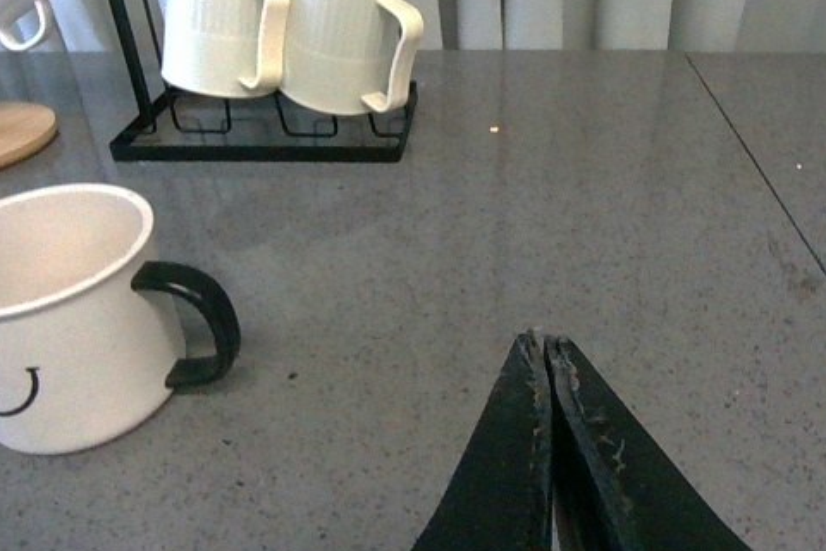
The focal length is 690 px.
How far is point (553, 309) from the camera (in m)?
0.37
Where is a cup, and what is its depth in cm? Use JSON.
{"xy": [43, 317], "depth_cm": 25.1}
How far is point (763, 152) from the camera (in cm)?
52.3
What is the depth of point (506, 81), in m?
0.65
